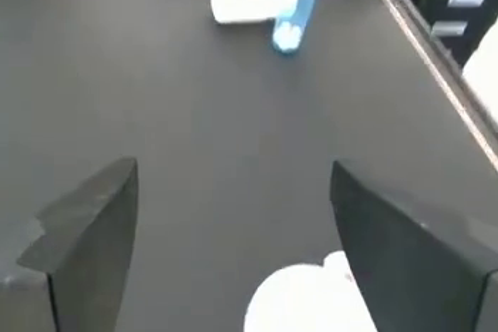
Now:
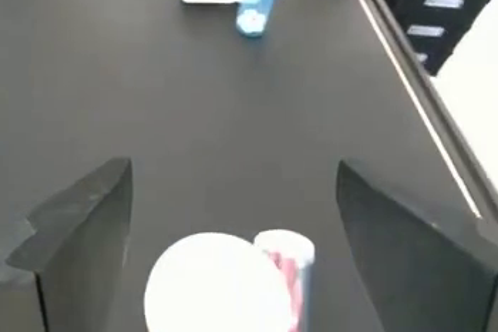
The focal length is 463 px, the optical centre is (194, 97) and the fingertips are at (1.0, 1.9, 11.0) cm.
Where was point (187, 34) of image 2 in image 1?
[221, 54]
